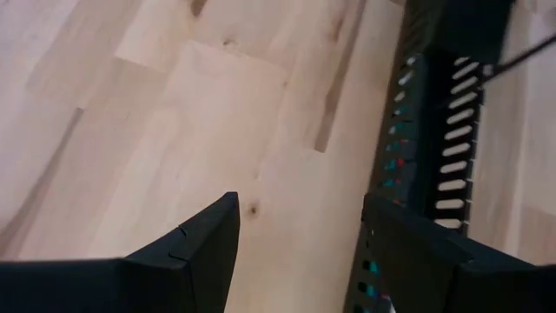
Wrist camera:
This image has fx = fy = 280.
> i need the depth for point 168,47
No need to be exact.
That's 22 cm.
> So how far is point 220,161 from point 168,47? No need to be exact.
~10 cm
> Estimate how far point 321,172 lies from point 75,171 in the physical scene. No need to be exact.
About 17 cm, straight-line.
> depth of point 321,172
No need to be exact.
Close to 22 cm.
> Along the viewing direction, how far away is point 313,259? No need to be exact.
I'd estimate 20 cm.
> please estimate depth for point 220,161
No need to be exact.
21 cm or so.
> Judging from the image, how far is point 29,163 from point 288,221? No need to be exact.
Roughly 18 cm in a straight line.
